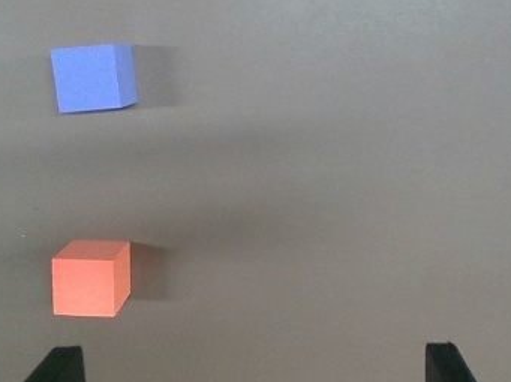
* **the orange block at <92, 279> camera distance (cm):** 57.3
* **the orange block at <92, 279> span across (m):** 0.079
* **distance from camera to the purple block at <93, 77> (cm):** 53.5
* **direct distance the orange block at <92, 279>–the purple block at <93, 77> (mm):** 200
